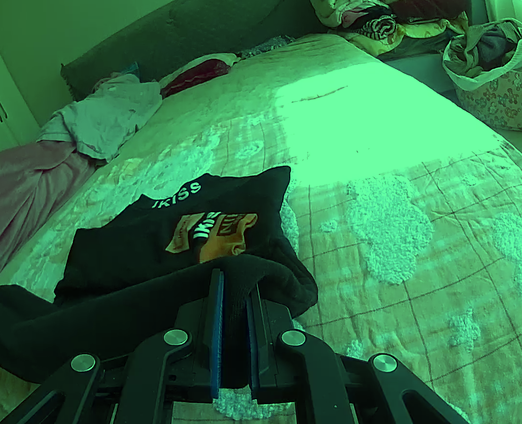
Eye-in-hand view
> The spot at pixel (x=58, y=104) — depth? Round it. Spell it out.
two hundred twenty-four centimetres
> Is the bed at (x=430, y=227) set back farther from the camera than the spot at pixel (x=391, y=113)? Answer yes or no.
no
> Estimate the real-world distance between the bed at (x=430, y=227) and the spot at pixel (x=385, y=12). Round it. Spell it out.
one hundred fifty-three centimetres
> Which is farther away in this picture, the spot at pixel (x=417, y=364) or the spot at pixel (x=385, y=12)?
the spot at pixel (x=385, y=12)
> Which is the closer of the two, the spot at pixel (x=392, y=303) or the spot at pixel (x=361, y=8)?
the spot at pixel (x=392, y=303)
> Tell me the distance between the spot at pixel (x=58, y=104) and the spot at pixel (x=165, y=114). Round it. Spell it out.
one hundred ninety-one centimetres
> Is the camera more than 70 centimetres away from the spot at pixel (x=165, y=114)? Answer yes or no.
yes
